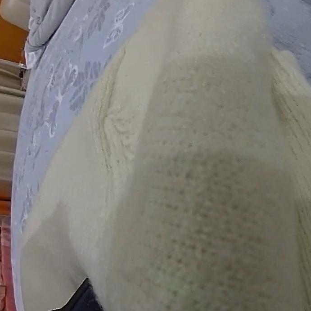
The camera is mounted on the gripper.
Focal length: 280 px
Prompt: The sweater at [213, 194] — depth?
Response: From where the picture was taken, the sweater at [213, 194] is about 2.4 in away.

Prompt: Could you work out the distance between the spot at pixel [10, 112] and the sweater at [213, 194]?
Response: The distance of the spot at pixel [10, 112] from the sweater at [213, 194] is about 81.7 in.

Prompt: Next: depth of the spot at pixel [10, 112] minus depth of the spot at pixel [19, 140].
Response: The spot at pixel [10, 112] sits deeper in the scene than the spot at pixel [19, 140], by 34.1 in.

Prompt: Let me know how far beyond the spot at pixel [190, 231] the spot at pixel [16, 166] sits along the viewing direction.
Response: The depth gap between the spot at pixel [190, 231] and the farther spot at pixel [16, 166] is 30.9 in.

